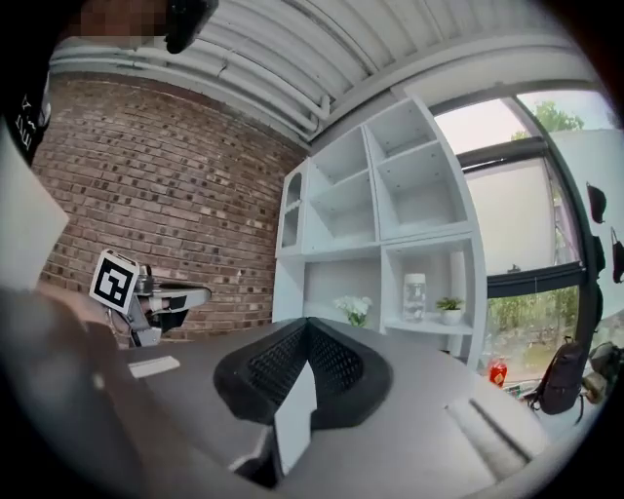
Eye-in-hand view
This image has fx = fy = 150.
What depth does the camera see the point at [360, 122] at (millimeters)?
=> 1045
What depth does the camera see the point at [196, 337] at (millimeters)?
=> 662
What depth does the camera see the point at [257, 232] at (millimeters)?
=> 1029
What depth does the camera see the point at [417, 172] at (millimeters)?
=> 492
